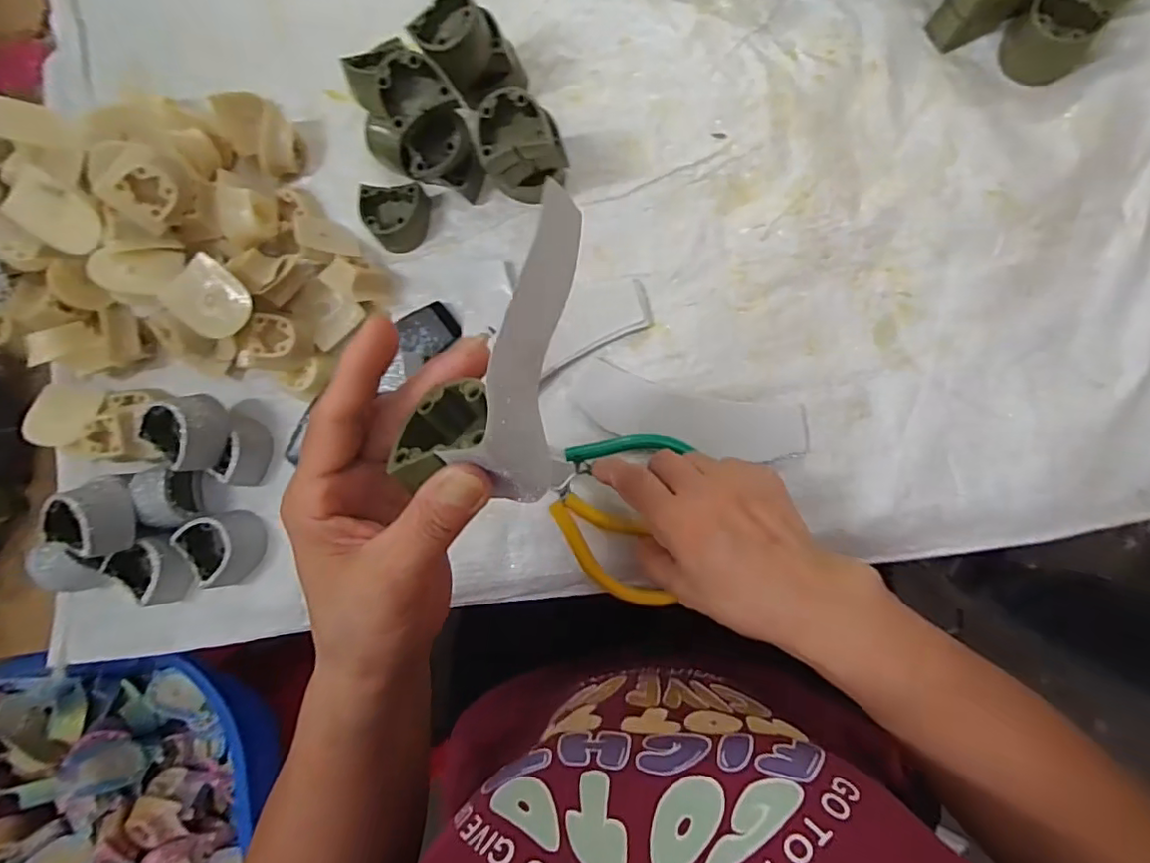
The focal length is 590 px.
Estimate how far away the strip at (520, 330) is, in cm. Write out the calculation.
Opposite edges: (559, 185), (446, 464)
Physical size ≈ 12.3 cm
Size in pixels = √((559 − 446)² + (464 − 185)²) = 301 px
Distance = focal length × physical size / size in pixels = 590 × 12.3 / 301 = 24.1 cm
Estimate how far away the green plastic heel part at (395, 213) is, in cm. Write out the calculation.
Opposite edges: (358, 213), (431, 213)
Physical size ≈ 5.4 cm
Size in pixels = 431 − 358 = 73 px
Distance = focal length × physical size / size in pixels = 590 × 5.4 / 73 = 43.6 cm
